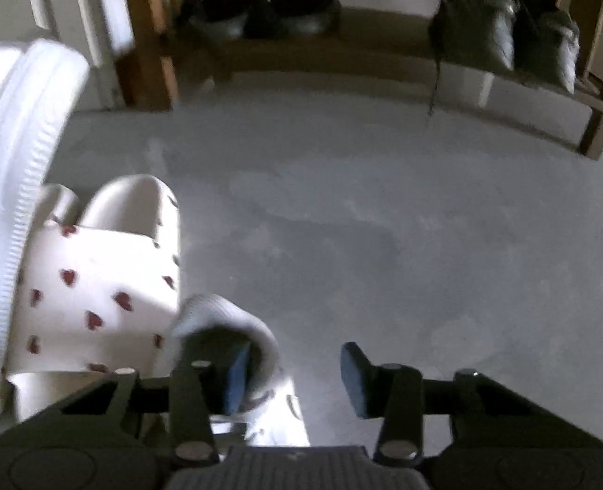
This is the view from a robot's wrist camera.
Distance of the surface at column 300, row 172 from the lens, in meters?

0.340

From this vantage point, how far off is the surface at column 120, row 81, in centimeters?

45.4

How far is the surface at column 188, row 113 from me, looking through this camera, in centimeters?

44.4

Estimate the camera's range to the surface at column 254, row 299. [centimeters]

24.2

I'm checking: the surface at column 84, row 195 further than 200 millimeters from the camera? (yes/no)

Yes.

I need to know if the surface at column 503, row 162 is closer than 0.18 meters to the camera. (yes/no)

No.

